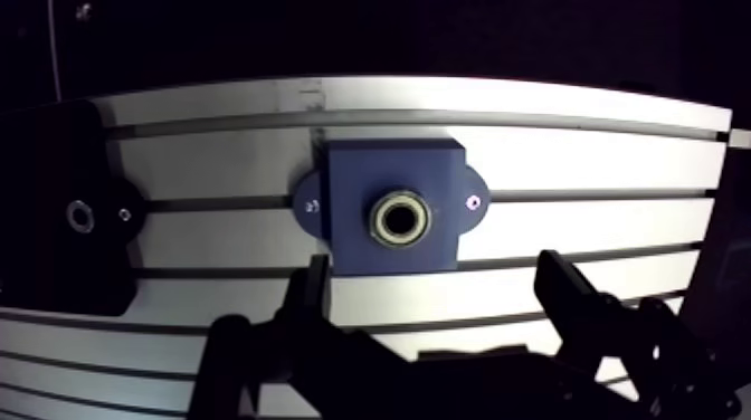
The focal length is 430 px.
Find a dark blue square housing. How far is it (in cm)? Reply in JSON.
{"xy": [377, 166], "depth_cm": 22.7}
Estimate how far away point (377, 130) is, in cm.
24.4
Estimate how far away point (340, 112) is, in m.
0.244
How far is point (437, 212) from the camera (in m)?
0.239
